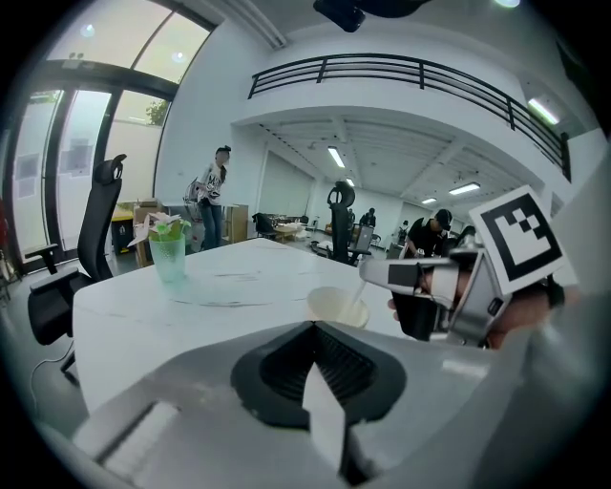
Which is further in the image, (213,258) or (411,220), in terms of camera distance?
(411,220)

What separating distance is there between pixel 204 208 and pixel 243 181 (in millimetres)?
1469

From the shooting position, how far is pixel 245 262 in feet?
1.452

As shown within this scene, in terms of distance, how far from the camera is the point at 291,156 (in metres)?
3.873

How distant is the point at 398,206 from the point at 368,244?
84.63 inches

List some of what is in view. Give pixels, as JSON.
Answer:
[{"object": "thin white straw", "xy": [356, 297]}]

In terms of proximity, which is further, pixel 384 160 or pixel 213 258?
pixel 384 160

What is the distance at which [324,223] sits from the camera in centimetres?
534.2

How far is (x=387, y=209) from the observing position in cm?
474.0

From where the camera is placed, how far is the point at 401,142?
2.019 m

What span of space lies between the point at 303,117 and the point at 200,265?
2.987 metres

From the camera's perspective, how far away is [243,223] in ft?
10.218

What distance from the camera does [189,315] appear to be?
19.0 centimetres

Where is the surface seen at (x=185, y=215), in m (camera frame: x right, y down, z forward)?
(-1.848, -0.484, 1.772)

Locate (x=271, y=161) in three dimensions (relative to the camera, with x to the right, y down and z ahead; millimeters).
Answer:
(-949, -2232, 3382)

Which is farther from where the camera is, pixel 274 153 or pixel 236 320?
pixel 274 153

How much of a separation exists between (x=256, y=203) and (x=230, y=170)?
104.1 cm

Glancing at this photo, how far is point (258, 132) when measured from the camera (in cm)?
266.9
